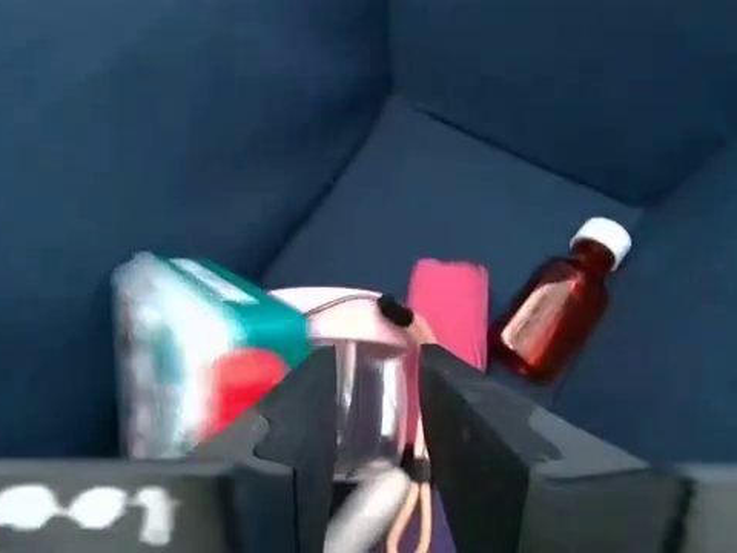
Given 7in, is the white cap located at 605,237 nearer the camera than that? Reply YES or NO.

NO

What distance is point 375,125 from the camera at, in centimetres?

36.9cm

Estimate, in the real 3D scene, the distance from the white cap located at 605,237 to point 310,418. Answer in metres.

0.271m

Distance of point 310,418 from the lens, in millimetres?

70mm

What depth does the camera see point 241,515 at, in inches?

1.4in

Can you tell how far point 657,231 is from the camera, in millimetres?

293mm

